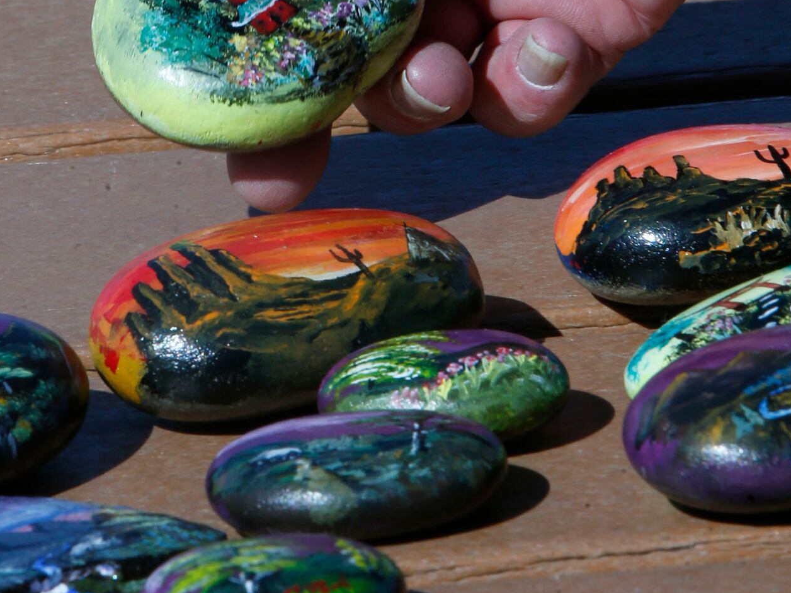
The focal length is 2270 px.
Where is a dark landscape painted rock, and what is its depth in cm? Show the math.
Position in the image: (271, 308)
Endpoints: (94, 354), (469, 255)
Apparent size = √((469 − 94)² + (354 − 255)²) = 388 px
Physical size ≈ 6.9 cm
Depth = focal length × physical size ÷ apparent size = 2270 × 6.9 ÷ 388 = 40.4 cm
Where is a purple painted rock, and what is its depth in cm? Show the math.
Position in the image: (354, 474)
Endpoints: (206, 486), (504, 463)
Apparent size = √((504 − 206)² + (486 − 463)²) = 299 px
Physical size ≈ 4.7 cm
Depth = focal length × physical size ÷ apparent size = 2270 × 4.7 ÷ 299 = 35.7 cm
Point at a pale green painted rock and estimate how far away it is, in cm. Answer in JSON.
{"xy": [254, 26], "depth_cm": 43.1}
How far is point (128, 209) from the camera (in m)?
0.481
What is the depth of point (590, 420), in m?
0.393
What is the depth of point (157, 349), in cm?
39.3
